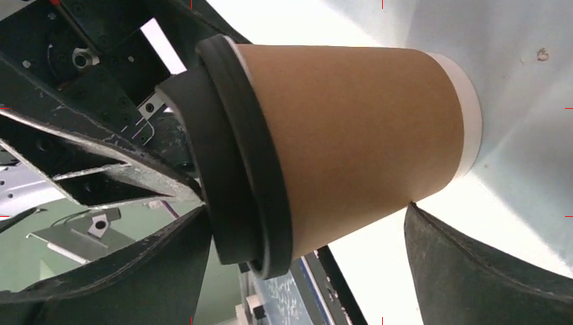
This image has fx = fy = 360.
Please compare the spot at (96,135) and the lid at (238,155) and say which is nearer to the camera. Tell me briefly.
I'd say the lid at (238,155).
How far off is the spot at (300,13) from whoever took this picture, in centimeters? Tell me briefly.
Estimated at 28.0 cm.
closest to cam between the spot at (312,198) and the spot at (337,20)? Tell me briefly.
The spot at (312,198) is nearer the lens.
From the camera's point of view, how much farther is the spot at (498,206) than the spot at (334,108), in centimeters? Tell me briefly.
Estimated 3.4 cm.
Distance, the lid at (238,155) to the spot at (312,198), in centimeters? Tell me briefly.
It's about 2.4 cm.
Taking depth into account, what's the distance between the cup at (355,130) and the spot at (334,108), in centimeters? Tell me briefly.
I'd say 0.9 cm.
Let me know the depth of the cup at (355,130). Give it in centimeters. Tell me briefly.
About 10.7 cm from the camera.
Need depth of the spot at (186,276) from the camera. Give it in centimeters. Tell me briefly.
I'd estimate 11.5 cm.
